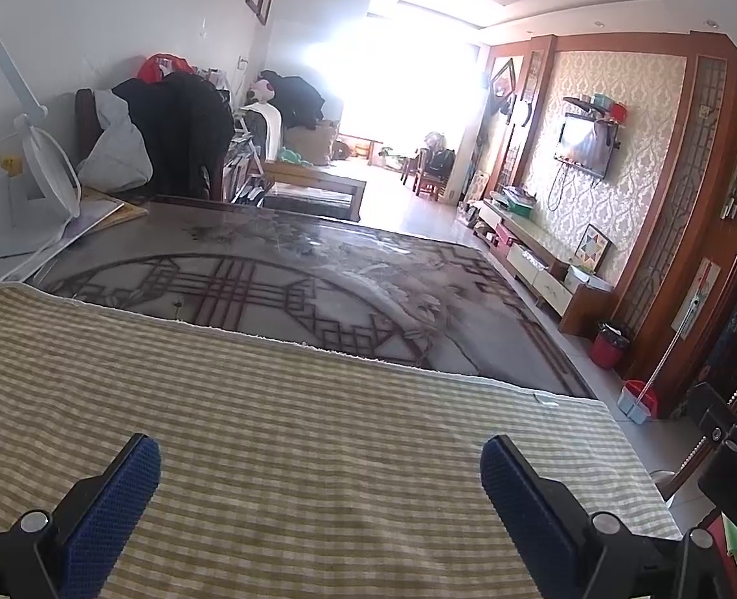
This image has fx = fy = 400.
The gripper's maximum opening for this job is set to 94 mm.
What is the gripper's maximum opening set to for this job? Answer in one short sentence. The maximum opening is set to 94 mm.
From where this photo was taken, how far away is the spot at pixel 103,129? 63.9 cm.
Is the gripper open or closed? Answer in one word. Open
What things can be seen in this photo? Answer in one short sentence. There is a checked cloth on a dark patterned table, a wall-mounted screen, a long low cabinet, a mop, a red bin, chairs and piled clothes.
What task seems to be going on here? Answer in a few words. Possibly handling or spreading a tablecloth
